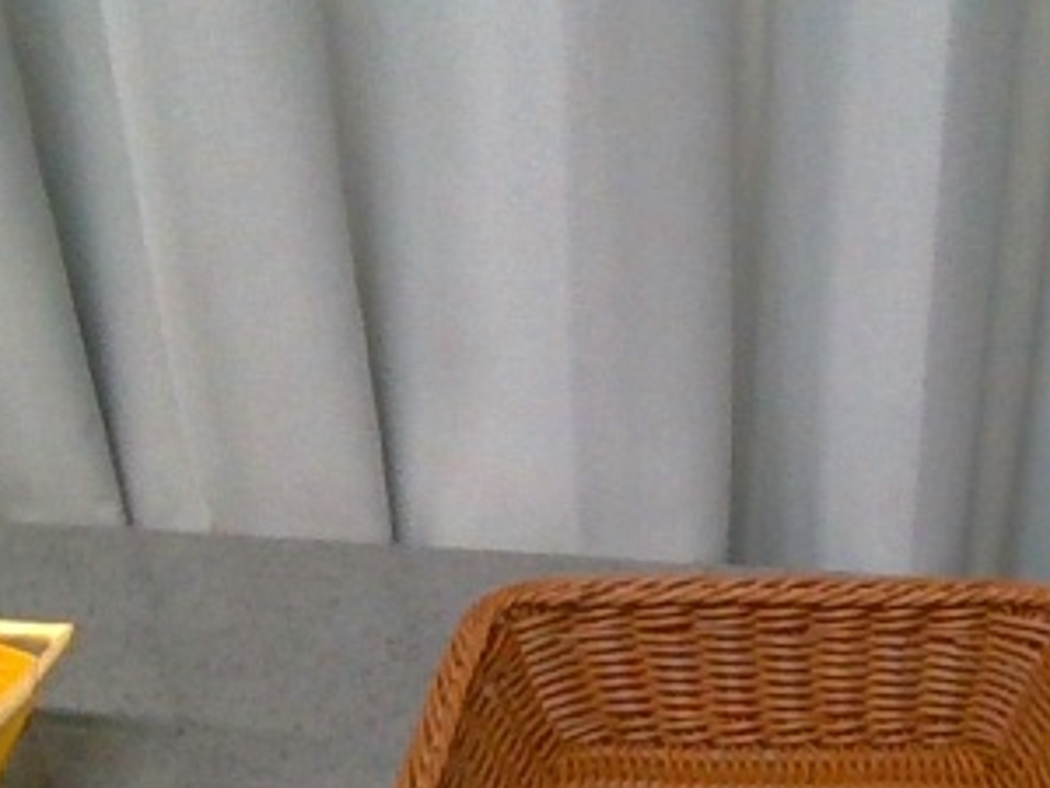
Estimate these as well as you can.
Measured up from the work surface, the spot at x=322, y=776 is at 0.00 metres.
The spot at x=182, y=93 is 0.23 metres above the work surface.
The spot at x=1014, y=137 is 0.21 metres above the work surface.
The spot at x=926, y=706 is 0.03 metres above the work surface.
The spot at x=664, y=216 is 0.18 metres above the work surface.
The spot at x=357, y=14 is 0.26 metres above the work surface.
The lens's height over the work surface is 0.35 metres.
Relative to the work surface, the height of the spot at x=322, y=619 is 0.00 metres.
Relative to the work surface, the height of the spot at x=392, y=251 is 0.15 metres.
